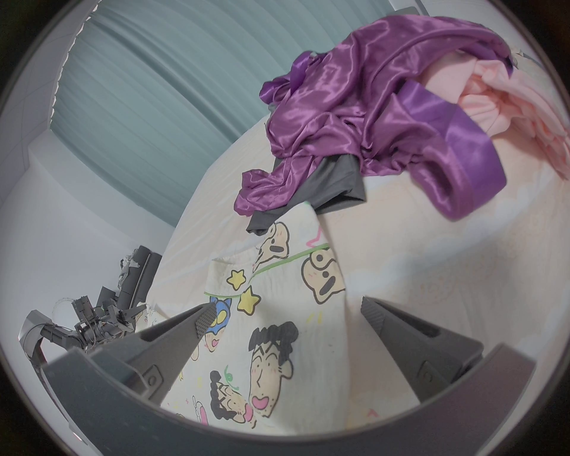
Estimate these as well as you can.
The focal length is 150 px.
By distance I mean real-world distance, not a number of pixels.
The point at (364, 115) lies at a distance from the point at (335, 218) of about 0.10 meters.
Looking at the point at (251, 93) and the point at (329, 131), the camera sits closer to the point at (329, 131).
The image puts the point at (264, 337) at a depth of 0.09 meters.
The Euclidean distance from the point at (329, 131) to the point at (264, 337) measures 0.17 meters.
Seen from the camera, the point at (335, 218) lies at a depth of 0.13 meters.
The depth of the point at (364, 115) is 0.11 meters.
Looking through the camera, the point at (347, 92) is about 0.11 meters away.
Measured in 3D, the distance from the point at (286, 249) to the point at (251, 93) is 1.30 meters.
